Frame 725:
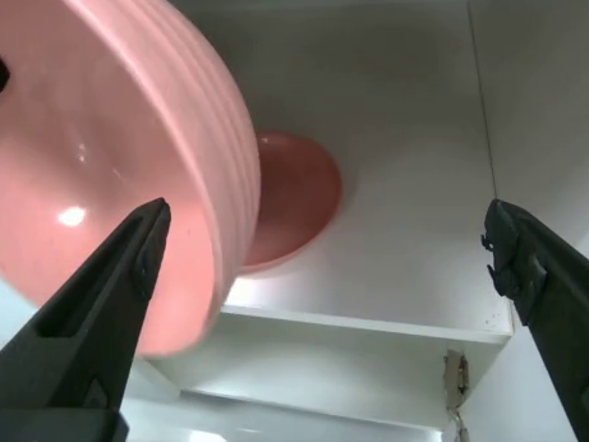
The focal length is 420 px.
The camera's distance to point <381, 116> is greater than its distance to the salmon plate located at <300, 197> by 5.6 cm.
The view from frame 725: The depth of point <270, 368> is 57.0 cm.
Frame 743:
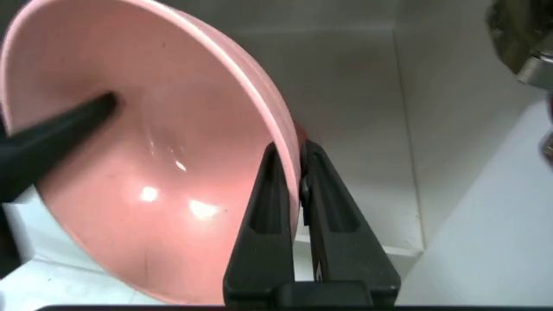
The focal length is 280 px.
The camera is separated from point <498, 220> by 16.8 cm.
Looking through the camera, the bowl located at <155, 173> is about 17.2 cm away.
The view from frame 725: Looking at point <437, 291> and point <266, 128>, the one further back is point <266, 128>.
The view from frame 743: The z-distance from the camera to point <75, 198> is 15.4 cm.
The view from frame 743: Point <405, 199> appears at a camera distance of 32.8 cm.
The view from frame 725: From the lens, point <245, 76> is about 50.0 cm away.
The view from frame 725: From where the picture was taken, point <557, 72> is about 22.6 cm away.
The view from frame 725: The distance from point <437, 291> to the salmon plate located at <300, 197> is 13.7 cm.
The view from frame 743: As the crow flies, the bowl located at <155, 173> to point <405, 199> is 27.7 cm.
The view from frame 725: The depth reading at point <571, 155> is 20.6 cm.
